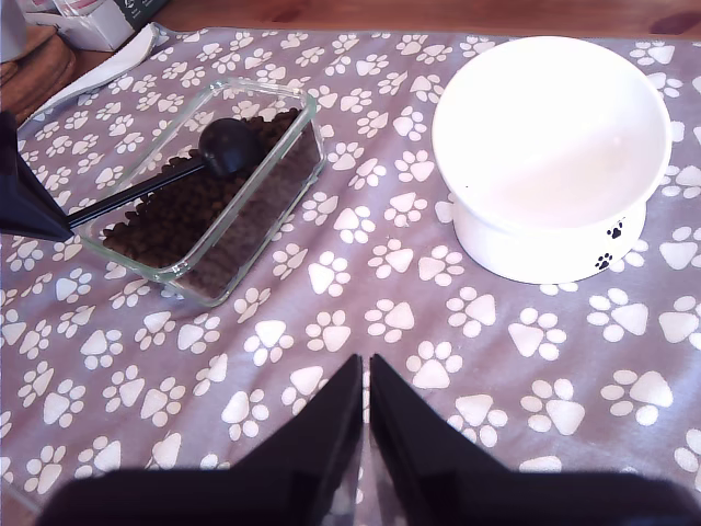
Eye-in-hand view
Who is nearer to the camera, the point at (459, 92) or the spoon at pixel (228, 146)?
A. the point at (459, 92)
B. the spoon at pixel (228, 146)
A
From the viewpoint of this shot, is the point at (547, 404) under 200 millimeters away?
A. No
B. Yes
A
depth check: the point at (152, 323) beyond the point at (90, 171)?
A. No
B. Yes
A
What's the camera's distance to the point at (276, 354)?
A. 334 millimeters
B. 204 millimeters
A
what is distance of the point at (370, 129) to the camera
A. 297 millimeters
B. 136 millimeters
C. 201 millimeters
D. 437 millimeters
D
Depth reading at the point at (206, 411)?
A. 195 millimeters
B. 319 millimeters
B
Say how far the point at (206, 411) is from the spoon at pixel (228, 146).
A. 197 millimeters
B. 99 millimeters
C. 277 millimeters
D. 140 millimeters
A
